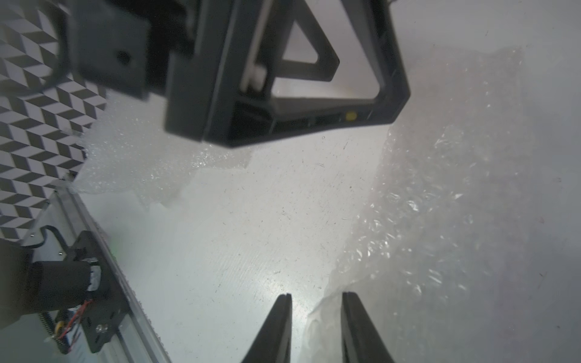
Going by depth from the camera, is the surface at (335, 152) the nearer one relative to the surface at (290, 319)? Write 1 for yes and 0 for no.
0

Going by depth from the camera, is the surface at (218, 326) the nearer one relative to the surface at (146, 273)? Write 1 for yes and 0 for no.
1

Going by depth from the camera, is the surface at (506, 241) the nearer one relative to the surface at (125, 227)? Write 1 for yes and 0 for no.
1

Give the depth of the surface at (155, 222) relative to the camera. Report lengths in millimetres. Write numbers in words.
Two hundred ninety-eight millimetres.

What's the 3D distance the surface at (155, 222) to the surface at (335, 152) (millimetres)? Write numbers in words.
Two hundred seventy-five millimetres.

